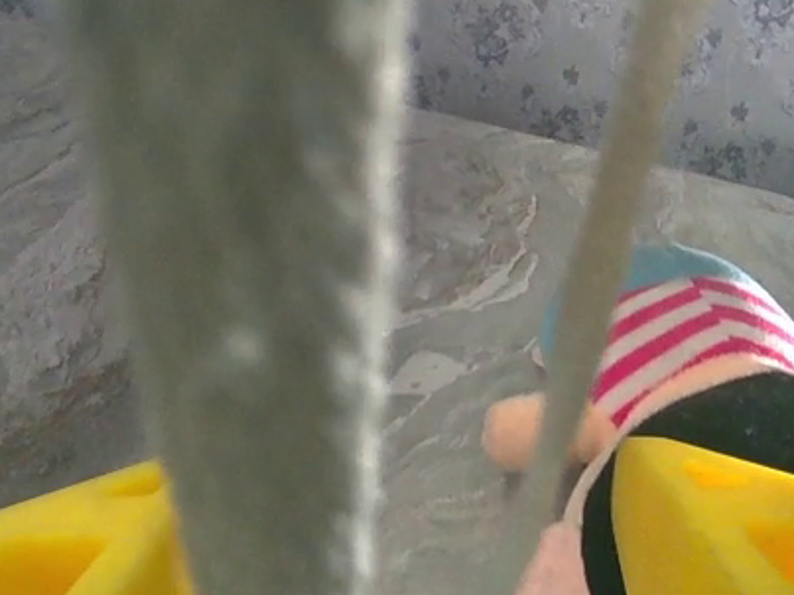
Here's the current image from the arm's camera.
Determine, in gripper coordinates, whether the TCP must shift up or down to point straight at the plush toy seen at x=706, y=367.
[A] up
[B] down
[B]
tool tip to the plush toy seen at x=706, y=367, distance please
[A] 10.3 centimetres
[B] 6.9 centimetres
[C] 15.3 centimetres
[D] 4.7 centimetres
[C]
